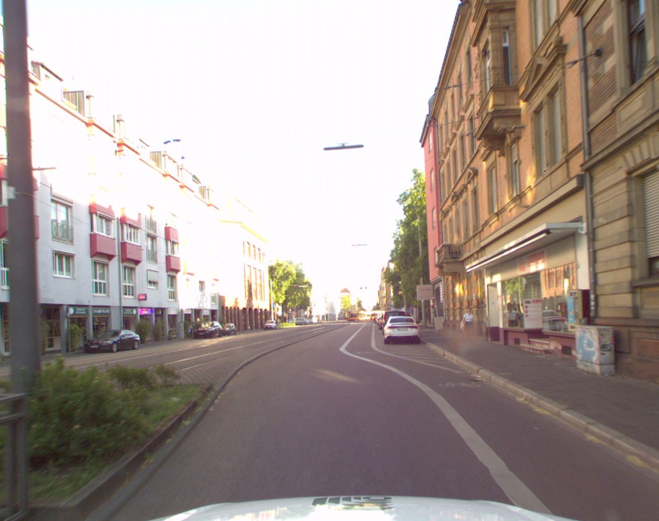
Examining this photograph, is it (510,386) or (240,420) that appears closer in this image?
(240,420)

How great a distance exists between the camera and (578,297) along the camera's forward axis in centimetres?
1156

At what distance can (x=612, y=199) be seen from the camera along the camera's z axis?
10526 mm

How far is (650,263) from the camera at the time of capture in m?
9.62

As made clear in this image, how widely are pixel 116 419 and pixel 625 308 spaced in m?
9.73

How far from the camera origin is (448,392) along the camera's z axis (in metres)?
9.50

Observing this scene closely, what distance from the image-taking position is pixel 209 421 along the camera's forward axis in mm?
7197

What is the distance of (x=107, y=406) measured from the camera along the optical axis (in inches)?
199

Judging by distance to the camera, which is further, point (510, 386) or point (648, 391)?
point (510, 386)

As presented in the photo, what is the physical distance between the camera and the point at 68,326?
36.4 metres

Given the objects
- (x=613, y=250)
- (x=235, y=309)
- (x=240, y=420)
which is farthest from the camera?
(x=235, y=309)

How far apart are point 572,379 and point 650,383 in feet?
4.53

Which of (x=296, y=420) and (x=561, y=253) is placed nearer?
(x=296, y=420)

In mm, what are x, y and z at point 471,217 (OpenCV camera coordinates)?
(7261, -2114, 24793)

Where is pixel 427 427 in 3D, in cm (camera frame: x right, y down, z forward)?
(137, 228, 647)

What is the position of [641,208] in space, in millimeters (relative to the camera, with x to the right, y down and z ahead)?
(6326, -1020, 9788)

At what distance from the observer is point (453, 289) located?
31626 mm

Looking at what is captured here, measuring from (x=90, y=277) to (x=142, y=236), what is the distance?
8.90 metres

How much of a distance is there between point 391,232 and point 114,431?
67506 millimetres

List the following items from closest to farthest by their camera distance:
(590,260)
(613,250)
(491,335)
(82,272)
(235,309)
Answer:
1. (613,250)
2. (590,260)
3. (491,335)
4. (82,272)
5. (235,309)

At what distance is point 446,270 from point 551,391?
1940 cm

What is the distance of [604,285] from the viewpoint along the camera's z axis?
35.3 ft

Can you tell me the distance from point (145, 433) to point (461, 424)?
415cm
